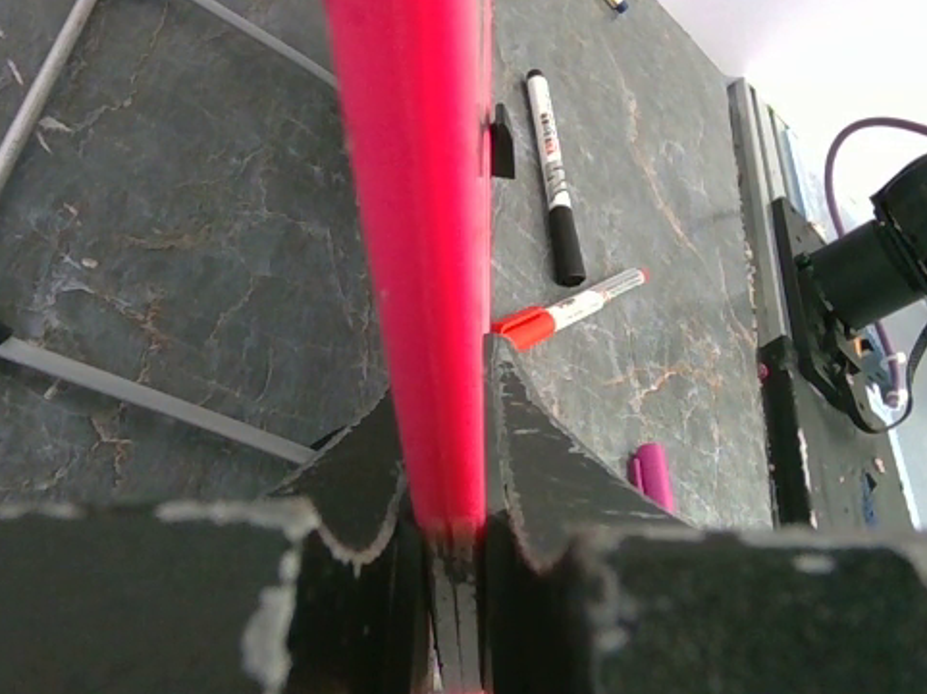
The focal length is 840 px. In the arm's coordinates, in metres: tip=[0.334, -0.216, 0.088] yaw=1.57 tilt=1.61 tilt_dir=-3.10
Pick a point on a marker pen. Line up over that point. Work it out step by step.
Marker pen: at (532, 322)
Spot straight below the gripper: (230, 517)
Gap right in the image ≈ 0.105 m
Gap up in the image ≈ 0.109 m
Image right, in the arm's axes = (cos(yaw), sin(yaw)) = (cos(1.57), sin(1.57)) = (0.001, 1.000)
Image up, in the arm's axes = (-sin(yaw), cos(yaw)) = (-1.000, 0.001)
Move = gap right × image right + gap up × image up = 0.105 × (0.001, 1.000) + 0.109 × (-1.000, 0.001) = (-0.109, 0.105) m
Goal = tip + move = (0.334, -0.216) + (-0.109, 0.105) = (0.225, -0.111) m
Distance to move = √((-0.109)² + 0.105²) = 0.151 m
Lined up to begin with (within 0.02 m)? 0.151 ≥ 0.02, so no
